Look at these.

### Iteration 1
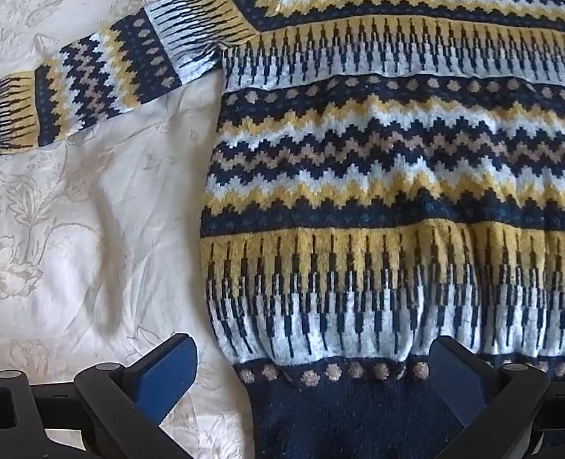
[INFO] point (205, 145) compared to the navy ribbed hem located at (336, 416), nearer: The navy ribbed hem located at (336, 416)
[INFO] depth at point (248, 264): 0.298 m

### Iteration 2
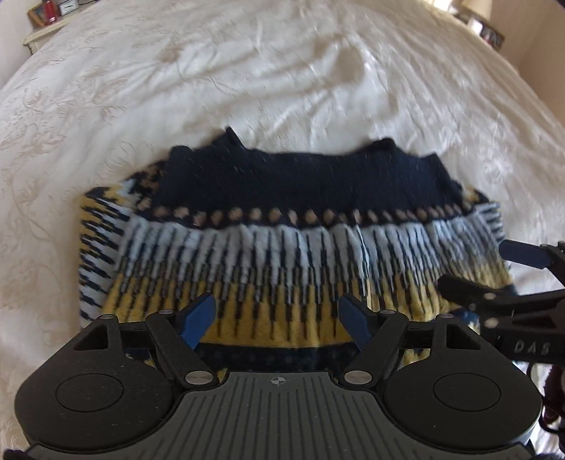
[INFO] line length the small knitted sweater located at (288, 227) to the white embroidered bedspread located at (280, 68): 0.240 m
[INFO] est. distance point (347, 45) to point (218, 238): 0.411 m
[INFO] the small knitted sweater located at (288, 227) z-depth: 0.196 m
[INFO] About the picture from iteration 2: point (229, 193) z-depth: 0.202 m
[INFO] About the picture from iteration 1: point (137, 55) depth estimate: 0.400 m
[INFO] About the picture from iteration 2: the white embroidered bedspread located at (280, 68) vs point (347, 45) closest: The white embroidered bedspread located at (280, 68)
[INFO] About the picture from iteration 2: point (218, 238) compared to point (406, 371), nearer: Point (406, 371)
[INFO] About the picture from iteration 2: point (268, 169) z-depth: 0.217 m
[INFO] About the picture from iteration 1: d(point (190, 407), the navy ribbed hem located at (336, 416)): 0.105 m
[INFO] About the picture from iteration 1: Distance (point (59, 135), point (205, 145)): 0.149 m
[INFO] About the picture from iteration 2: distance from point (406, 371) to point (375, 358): 0.011 m
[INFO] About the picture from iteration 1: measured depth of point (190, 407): 0.309 m
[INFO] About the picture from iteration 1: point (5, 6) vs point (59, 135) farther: Point (5, 6)
